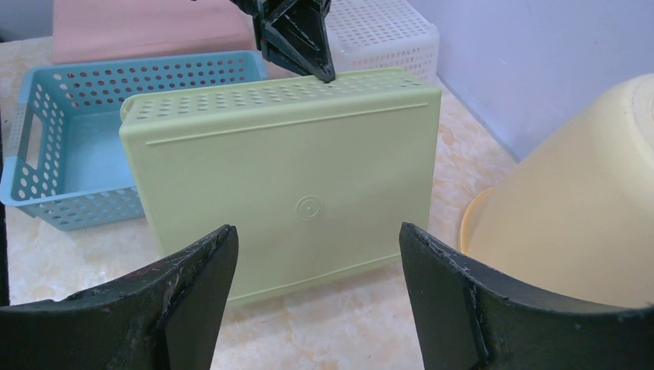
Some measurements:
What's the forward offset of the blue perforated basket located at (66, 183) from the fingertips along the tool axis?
That'd be 19.9 cm.
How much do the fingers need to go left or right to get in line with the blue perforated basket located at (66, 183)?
My estimate is 33.2 cm left.
